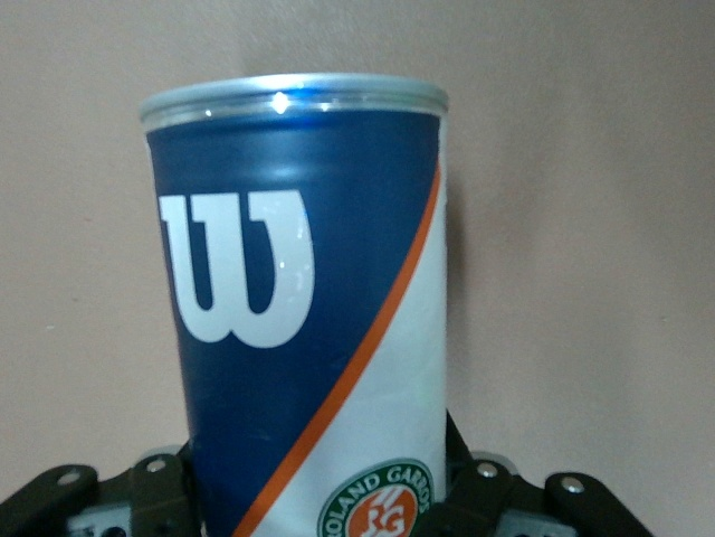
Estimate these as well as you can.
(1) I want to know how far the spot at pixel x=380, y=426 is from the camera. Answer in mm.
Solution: Looks like 93 millimeters.
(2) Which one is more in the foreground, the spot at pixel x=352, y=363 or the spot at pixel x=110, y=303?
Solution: the spot at pixel x=352, y=363
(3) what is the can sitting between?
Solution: the black gripper fingers
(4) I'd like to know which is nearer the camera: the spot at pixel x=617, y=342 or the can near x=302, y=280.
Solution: That would be the can near x=302, y=280.
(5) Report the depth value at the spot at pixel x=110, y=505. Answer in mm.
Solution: It's roughly 102 millimeters from the lens.
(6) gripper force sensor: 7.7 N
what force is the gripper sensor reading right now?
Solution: the gripper force sensor reads 7.7 N.
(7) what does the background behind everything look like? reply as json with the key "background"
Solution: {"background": "plain beige wall-like surface"}
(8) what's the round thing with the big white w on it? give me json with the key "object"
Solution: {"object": "wilson tennis ball can"}
